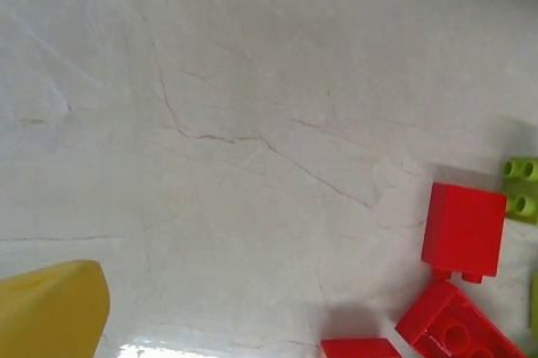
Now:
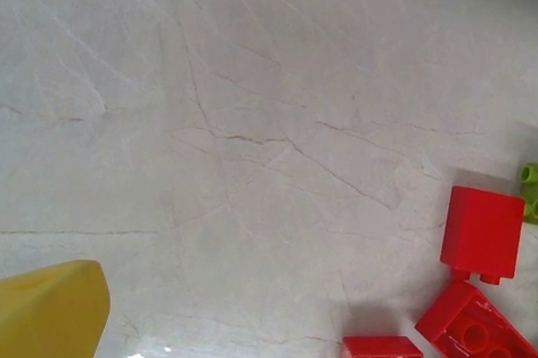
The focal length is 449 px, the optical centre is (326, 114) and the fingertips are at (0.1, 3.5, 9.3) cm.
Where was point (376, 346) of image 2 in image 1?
[355, 349]
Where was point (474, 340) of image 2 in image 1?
[455, 341]
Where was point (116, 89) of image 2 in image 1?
[80, 89]
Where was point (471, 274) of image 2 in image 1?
[452, 273]
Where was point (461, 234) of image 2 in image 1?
[442, 232]
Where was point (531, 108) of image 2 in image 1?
[514, 101]
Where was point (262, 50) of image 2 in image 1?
[233, 46]
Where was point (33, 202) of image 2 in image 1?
out of view
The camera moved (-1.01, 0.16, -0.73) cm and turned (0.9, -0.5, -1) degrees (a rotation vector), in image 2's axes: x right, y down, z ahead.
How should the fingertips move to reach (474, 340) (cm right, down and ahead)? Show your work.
Match in image 1: (455, 341)
Lens distortion: small
Corrected for the turn = (455, 341) rotated by (-0.9, 0.5, 1) degrees = (456, 353)
Parallax in x = 456 - 474 = -18 px
Pixels from centre = 456 - 326 = 130 px
Depth = (focal length · move right - pixels from centre · move ahead) / parallax = (449 · (-1.01) - 130 · (-0.73)) / (-18) = (-453.49 - (-94.9)) / (-18) = -358.59 / (-18) = 19.9 cm
Right of the camera ≈ 6.7 cm
Down from the camera ≈ 10.1 cm
From the fingertips = (right, down, depth) - fingertips = (6.7, 10.1, 19.9) - (0.1, 3.5, 9.3) = (6.6, 6.6, 10.6) cm
Between the fingers? no
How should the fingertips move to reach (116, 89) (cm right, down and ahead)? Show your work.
Match in image 1: (80, 89)
Lens distortion: small
Corrected for the turn = (80, 89) rotated by (-0.9, 0.5, 1) degrees = (86, 92)
Parallax in x = 86 - 116 = -30 px
Pixels from centre = 86 - 326 = -240 px
Depth = (focal length · move right - pixels from centre · move ahead) / parallax = (449 · (-1.01) - (-240) · (-0.73)) / (-30) = (-453.49 - 175.2) / (-30) = -628.69 / (-30) = 21.0 cm
Right of the camera = (x - centre x) · depth / focal length = (116 - 326) · 21.0 / 449 = -9.8 cm
Down from the camera = (y - centre y) · depth / focal length = (89 - 114) · 21.0 / 449 = -1.2 cm
From the fingertips = (right, down, depth) - fingertips = (-9.8, -1.2, 21.0) - (0.1, 3.5, 9.3) = (-9.9, -4.7, 11.7) cm
Between the fingers? no
